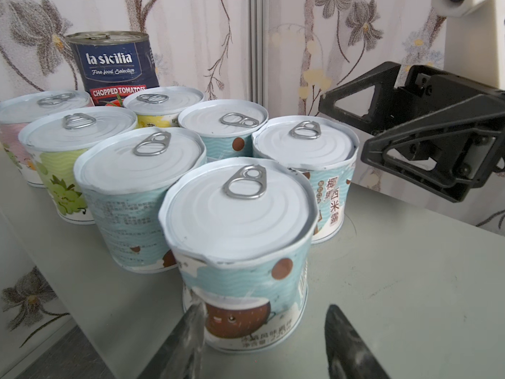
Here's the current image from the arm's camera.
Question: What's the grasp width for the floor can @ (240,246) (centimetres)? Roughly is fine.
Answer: 5 cm

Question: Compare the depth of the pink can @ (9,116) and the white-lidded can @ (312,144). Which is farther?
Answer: the pink can

